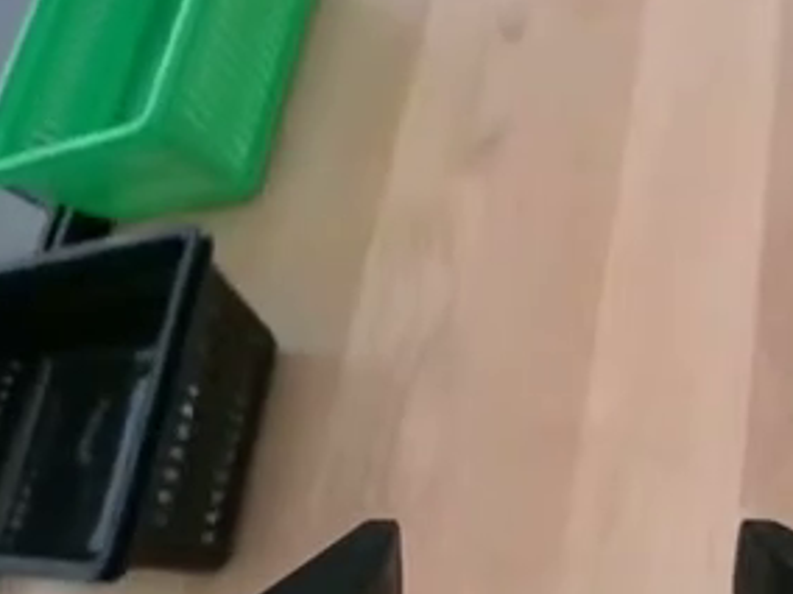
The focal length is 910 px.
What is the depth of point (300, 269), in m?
0.34
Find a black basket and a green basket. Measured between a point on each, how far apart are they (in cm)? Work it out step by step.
Black basket: pixel (57, 447), depth ≈ 35.9 cm
Green basket: pixel (182, 40), depth ≈ 31.9 cm
Difference across the image ≈ 15.9 cm
Depth difference = 35.9 − 31.9 = 4.0 cm
Straight-line distance = √(difference across the image² + depth difference²) = √(15.9² + 4.0²) = 16.4 cm
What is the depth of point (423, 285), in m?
0.30
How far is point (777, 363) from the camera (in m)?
0.23
